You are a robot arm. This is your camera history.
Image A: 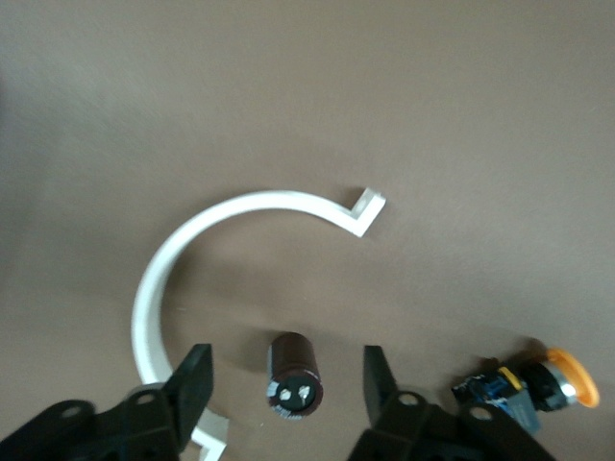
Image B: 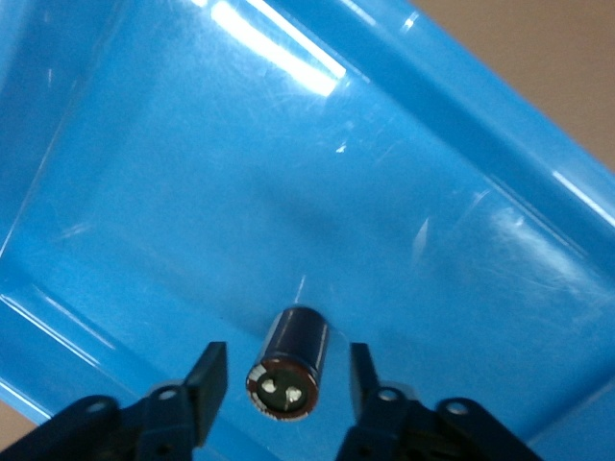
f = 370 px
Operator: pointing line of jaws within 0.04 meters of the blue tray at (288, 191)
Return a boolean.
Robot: False
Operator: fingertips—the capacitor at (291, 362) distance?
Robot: 0.018 meters
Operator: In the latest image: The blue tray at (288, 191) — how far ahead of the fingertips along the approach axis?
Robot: 0.017 meters
